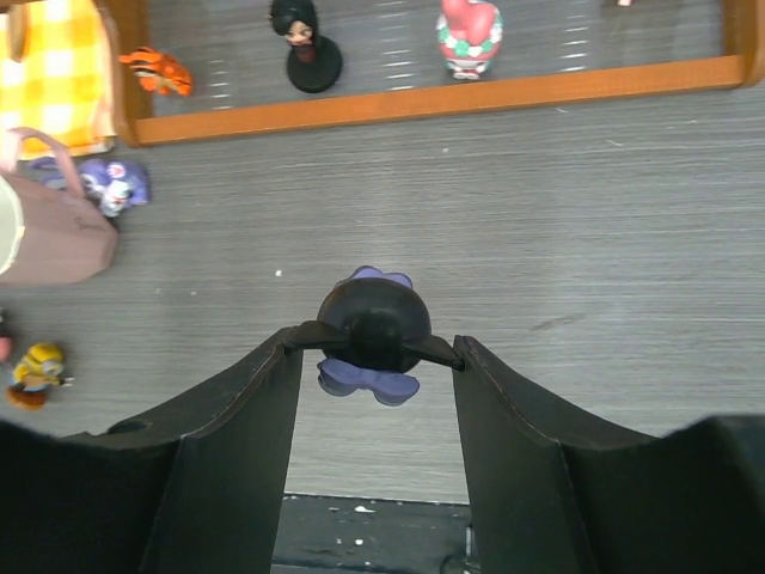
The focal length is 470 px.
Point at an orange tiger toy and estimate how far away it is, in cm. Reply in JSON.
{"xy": [160, 72], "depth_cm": 35.3}
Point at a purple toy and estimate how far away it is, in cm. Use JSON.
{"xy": [117, 184], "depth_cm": 38.1}
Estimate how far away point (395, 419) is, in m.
0.388
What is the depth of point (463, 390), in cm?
12.9
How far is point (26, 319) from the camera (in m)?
0.432
